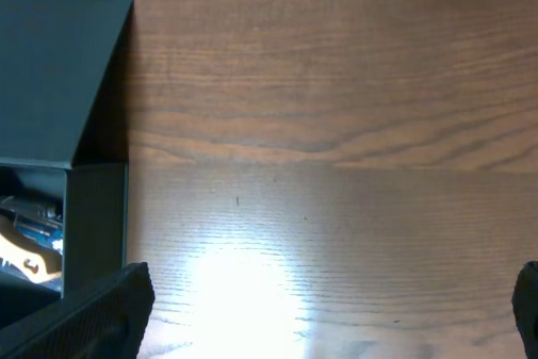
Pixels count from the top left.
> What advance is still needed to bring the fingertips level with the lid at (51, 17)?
It's 0.294 meters.
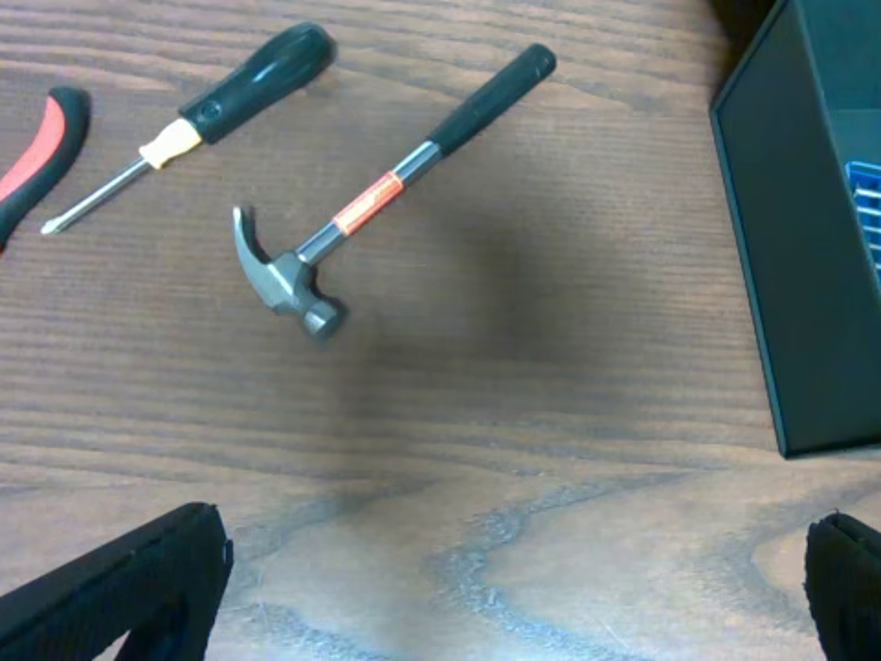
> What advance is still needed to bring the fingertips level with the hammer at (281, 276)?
It's 0.158 meters.
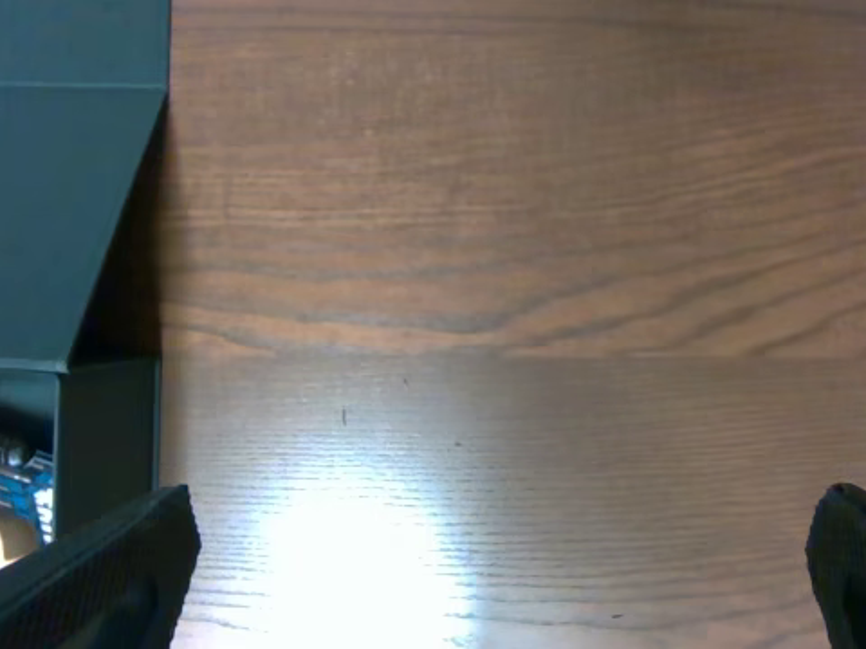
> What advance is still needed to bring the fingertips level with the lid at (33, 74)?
It's 0.322 meters.
